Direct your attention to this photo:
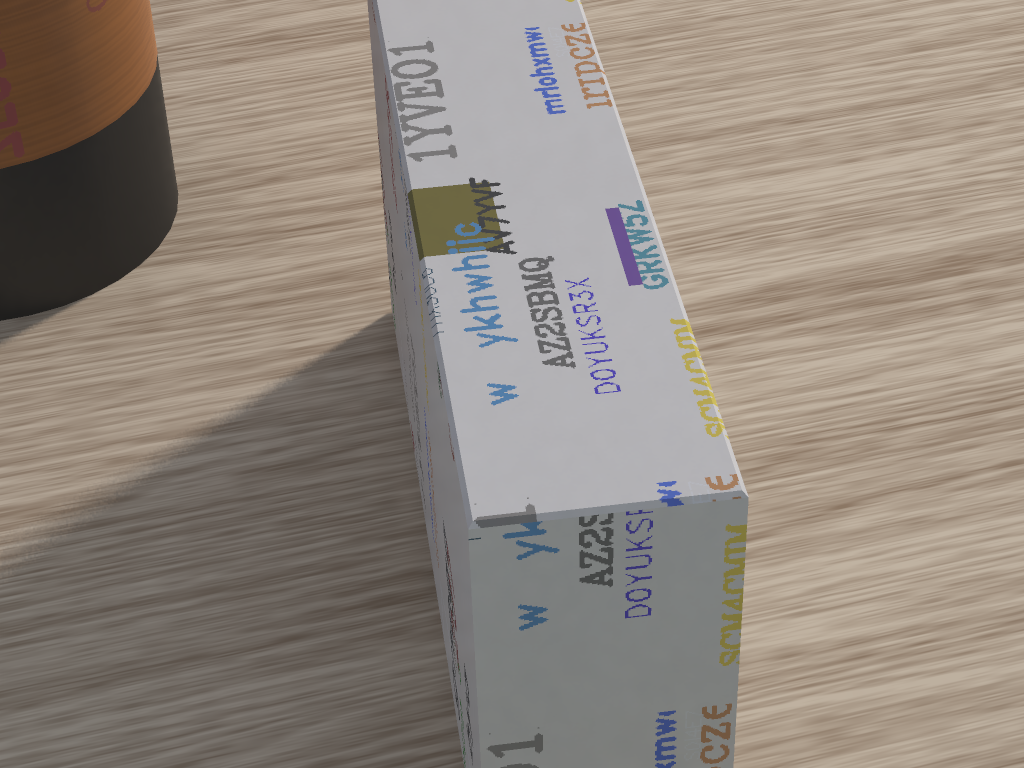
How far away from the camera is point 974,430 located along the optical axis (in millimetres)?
448

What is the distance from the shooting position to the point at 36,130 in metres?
0.463

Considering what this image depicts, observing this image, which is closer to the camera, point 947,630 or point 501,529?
point 501,529

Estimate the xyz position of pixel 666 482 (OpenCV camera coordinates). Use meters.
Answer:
(0.022, 0.014, 0.301)

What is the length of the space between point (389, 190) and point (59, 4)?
3.35 inches

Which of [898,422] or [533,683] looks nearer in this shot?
[533,683]

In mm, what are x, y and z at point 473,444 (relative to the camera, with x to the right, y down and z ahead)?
(-6, 9, 308)

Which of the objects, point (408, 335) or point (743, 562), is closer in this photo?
point (743, 562)

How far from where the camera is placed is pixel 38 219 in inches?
18.72

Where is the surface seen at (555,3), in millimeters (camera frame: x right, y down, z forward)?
(8, -73, 409)

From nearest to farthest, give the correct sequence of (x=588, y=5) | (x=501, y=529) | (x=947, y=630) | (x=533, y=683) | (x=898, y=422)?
(x=501, y=529) < (x=533, y=683) < (x=947, y=630) < (x=898, y=422) < (x=588, y=5)

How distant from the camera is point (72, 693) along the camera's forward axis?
397mm

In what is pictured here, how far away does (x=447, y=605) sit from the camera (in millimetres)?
376

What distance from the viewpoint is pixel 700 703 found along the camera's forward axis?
0.324 m

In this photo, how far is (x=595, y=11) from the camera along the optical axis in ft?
1.944

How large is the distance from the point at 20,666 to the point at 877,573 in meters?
0.166

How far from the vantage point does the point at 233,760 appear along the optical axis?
383 millimetres

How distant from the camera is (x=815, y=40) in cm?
57.7

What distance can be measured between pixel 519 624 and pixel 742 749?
0.089 m

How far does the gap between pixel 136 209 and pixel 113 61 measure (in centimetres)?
3.9

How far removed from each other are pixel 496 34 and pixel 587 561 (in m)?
0.135

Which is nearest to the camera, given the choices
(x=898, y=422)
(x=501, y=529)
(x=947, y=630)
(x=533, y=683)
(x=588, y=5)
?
(x=501, y=529)

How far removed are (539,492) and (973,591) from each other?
0.142 meters
